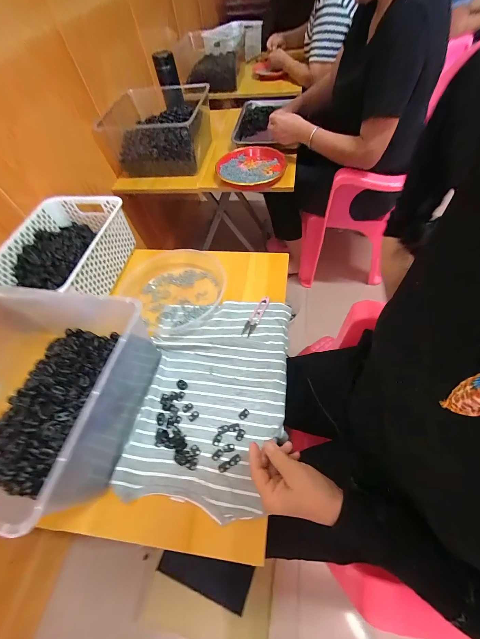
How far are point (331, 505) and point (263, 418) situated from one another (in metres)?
0.167

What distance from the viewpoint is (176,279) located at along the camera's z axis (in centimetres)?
62.4

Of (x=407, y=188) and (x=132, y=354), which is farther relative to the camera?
(x=132, y=354)

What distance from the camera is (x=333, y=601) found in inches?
24.29

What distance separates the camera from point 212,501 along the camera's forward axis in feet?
1.132

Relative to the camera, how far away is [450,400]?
0.528 ft

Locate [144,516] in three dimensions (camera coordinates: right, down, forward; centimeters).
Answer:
(-13.9, 29.2, 35.0)

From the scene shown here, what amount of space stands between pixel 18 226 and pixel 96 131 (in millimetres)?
421

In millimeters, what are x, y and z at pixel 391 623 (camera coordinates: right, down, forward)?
(185, 372, 258)

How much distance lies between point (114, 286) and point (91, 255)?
91 mm

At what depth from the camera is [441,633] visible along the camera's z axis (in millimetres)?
241

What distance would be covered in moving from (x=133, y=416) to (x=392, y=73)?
1089mm

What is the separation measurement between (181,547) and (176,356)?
11.74 inches

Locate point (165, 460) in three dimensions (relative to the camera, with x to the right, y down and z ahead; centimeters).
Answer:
(-11.7, 22.8, 38.7)

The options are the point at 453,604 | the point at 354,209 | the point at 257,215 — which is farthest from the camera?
the point at 257,215

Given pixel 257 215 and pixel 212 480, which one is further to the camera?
pixel 257 215

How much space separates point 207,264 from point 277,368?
31.9 centimetres

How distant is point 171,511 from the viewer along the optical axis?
0.350 meters

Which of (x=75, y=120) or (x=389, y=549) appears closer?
(x=389, y=549)

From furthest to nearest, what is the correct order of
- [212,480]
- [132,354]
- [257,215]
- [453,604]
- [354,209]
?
[257,215] > [354,209] > [132,354] > [212,480] > [453,604]

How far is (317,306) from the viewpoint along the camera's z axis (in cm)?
122.1

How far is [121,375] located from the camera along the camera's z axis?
1.593ft

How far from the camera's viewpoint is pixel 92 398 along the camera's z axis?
1.037 feet
